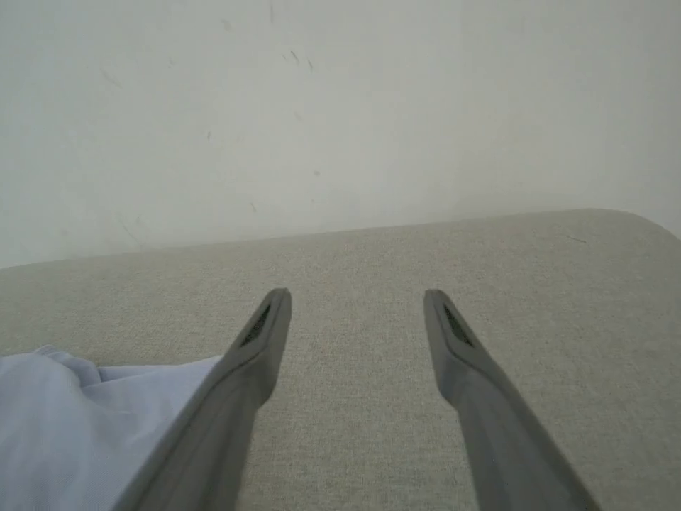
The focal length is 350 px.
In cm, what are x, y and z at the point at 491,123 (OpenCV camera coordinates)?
(22.1, -19.2, 49.6)

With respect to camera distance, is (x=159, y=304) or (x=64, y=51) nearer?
(x=159, y=304)

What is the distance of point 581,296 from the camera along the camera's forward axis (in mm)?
301

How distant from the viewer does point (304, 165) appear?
0.568 m

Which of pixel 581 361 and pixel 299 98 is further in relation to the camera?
pixel 299 98

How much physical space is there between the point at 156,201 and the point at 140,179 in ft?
0.148

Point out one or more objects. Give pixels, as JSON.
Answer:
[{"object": "garment", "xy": [48, 419]}]

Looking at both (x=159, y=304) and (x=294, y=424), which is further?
(x=159, y=304)

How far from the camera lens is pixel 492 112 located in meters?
0.487

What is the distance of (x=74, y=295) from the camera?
1.462ft

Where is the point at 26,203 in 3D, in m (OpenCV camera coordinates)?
(-0.608, -0.101, 0.687)

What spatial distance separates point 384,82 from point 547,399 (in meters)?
0.428

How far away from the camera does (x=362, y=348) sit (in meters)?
0.288

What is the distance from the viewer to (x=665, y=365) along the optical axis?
0.759 ft

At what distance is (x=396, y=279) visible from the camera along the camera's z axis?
1.181 feet

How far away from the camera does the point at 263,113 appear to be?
52.4 centimetres

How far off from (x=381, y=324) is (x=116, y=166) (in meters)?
0.563

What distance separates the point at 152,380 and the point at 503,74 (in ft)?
1.747
